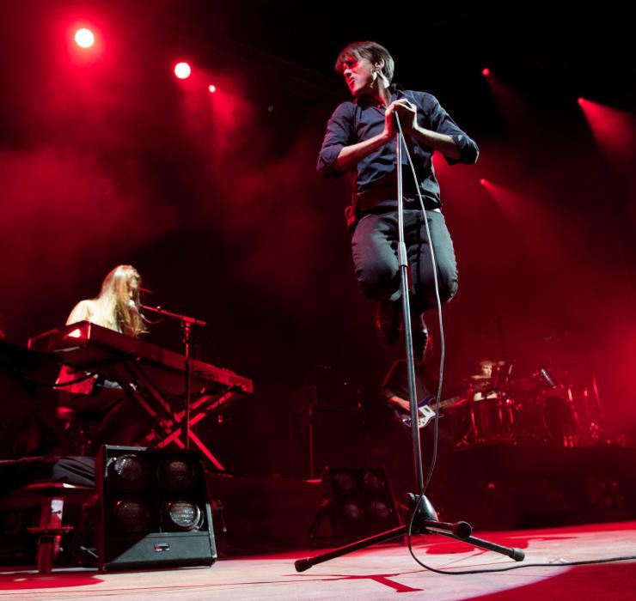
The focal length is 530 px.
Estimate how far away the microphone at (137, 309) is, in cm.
427.3
